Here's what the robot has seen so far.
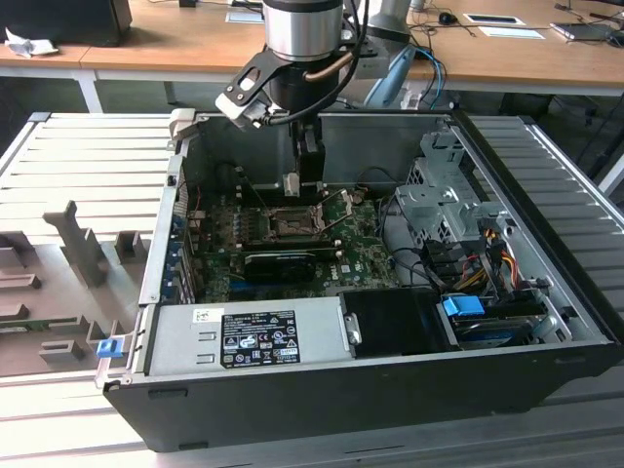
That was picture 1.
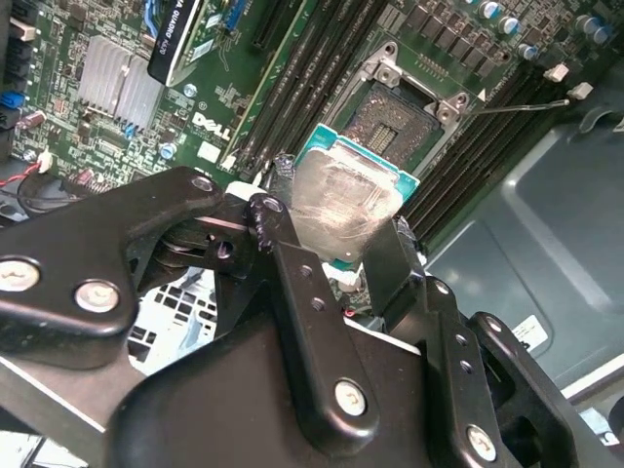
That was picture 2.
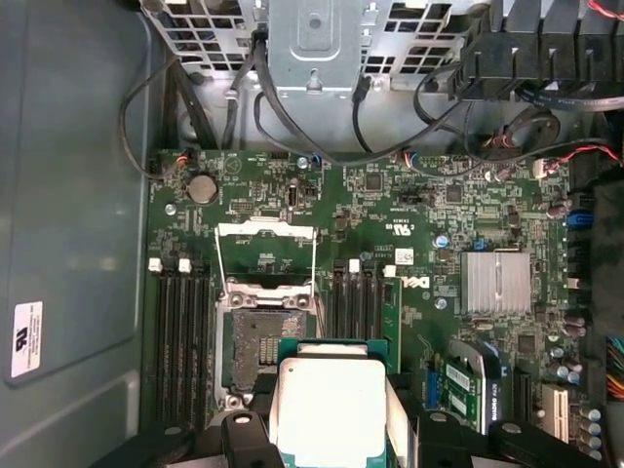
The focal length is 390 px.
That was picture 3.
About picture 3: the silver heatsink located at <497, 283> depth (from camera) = 26.5 centimeters.
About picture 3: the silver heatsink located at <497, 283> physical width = 4.7 centimeters.
